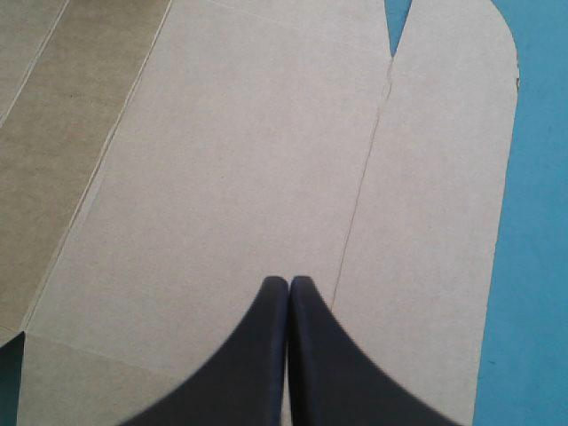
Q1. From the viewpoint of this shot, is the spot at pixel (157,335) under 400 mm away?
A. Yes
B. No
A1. A

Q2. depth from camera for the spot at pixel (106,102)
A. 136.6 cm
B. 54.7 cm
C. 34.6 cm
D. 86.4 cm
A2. C

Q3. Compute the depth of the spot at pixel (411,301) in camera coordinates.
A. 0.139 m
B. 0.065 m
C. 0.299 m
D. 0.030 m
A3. C

